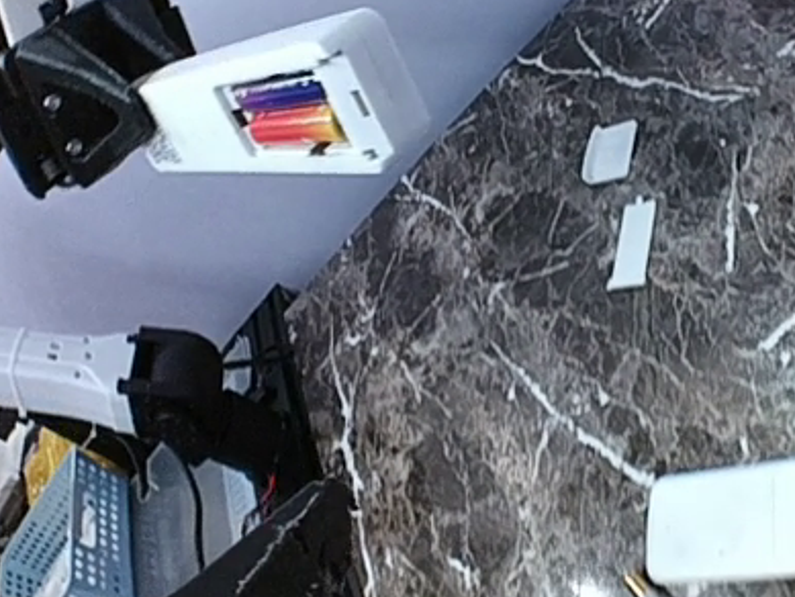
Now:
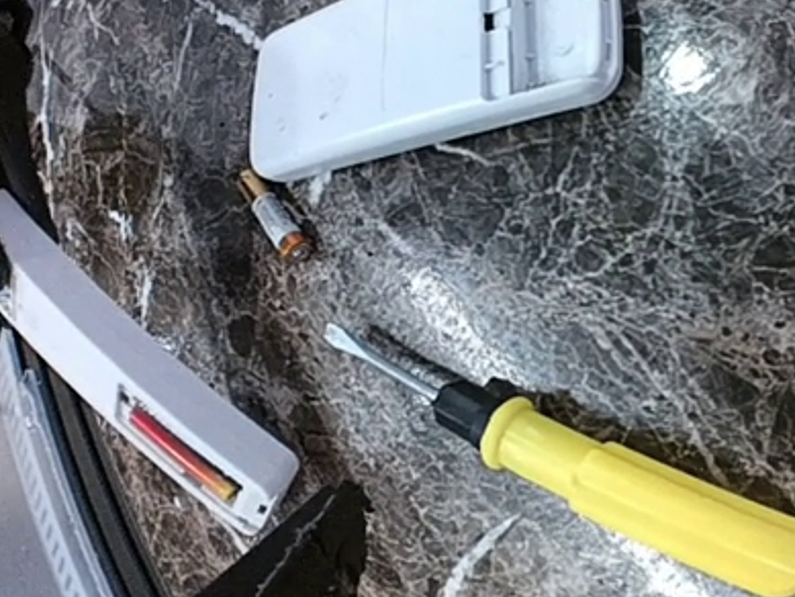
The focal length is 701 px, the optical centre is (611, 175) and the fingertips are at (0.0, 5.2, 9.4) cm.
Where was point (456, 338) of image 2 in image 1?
out of view
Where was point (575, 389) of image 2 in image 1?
out of view
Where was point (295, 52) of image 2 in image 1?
[689, 499]
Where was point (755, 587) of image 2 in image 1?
out of view
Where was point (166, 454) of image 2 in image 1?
out of view
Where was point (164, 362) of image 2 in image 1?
out of view
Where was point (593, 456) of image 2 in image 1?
out of view
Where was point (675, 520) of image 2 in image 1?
out of view
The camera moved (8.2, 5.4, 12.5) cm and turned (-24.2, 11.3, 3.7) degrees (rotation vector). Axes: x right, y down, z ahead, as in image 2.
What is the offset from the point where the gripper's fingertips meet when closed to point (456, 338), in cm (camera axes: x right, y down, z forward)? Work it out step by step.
In image 1: out of view, so can't triangulate
Depth ≈ 18.6 cm
Right of the camera ≈ -4.3 cm
Down from the camera ≈ 4.5 cm
Offset = (right, down, depth) − fingertips = (-4.3, 4.5, 18.6) − (0.0, 5.2, 9.4) = (-4.3, -0.7, 9.2) cm
Between the fingers? no
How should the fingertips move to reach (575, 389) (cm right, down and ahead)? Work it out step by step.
In image 1: out of view, so can't triangulate
Depth ≈ 16.9 cm
Right of the camera = (x − centre x) × depth / focal length = (575 − 611) × 16.9 / 701 = -0.9 cm
Down from the camera = (y − centre y) × depth / focal length = (389 − 175) × 16.9 / 701 = 5.2 cm
Offset = (right, down, depth) − fingertips = (-0.9, 5.2, 16.9) − (0.0, 5.2, 9.4) = (-0.9, 0.0, 7.5) cm
Between the fingers? no
